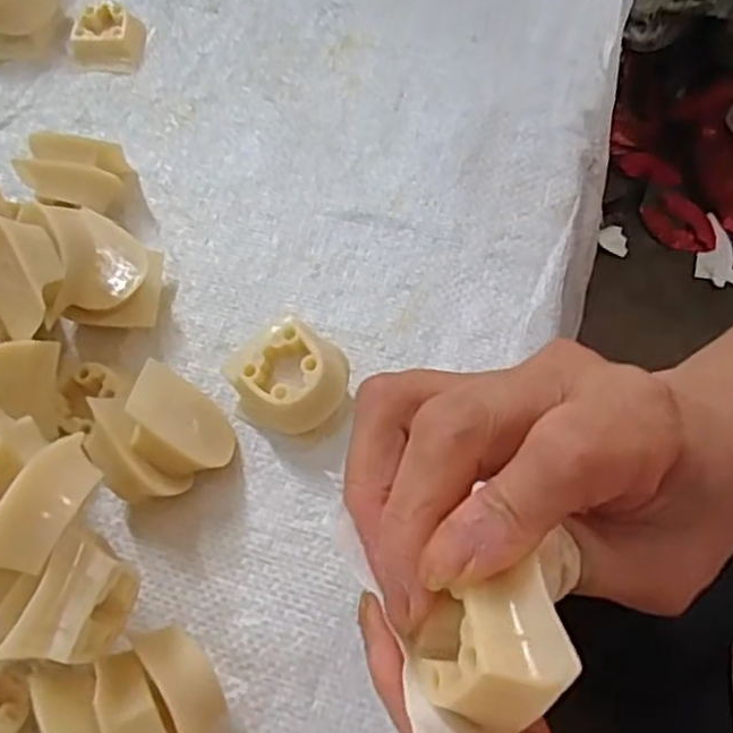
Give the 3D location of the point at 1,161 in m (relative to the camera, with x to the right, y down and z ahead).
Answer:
(-0.192, -0.109, 0.401)

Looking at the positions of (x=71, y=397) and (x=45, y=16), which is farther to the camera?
(x=45, y=16)

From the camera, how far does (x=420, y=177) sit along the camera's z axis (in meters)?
0.38

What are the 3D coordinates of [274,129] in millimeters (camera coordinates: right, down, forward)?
(-48, -124, 395)

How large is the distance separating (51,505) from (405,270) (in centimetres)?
18.9

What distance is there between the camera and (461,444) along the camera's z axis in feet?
0.57

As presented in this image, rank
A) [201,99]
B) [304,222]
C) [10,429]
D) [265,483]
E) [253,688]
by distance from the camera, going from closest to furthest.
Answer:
[10,429], [253,688], [265,483], [304,222], [201,99]

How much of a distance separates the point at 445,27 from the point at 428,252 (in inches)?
5.92

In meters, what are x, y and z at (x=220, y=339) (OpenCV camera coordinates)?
(-0.065, -0.013, 0.344)

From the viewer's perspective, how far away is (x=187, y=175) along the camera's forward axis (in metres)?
0.39

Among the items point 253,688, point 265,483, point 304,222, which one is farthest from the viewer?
point 304,222

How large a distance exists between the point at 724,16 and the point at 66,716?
4.139ft

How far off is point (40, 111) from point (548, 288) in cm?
28.4

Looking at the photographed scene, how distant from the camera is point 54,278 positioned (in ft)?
0.94

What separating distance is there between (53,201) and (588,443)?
28.3 centimetres

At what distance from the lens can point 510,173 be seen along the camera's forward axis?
374 millimetres

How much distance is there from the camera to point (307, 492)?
12.32 inches

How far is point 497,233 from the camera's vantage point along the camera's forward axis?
0.36 m

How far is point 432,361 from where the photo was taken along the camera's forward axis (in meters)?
0.34

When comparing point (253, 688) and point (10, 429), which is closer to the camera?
point (10, 429)

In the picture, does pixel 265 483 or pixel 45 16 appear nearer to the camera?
pixel 265 483

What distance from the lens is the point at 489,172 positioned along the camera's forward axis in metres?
0.37

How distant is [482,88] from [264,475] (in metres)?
0.23
